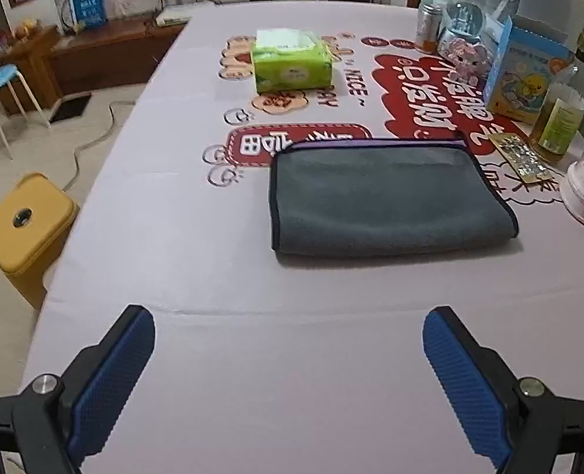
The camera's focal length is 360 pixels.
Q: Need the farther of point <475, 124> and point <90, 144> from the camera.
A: point <90, 144>
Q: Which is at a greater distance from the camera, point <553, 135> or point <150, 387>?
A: point <553, 135>
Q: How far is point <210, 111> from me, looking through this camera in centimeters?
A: 56.6 centimeters
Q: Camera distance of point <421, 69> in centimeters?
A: 65.7 centimeters
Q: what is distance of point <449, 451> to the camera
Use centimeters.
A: 26.9 centimeters
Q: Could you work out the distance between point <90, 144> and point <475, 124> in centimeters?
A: 184.1 centimeters
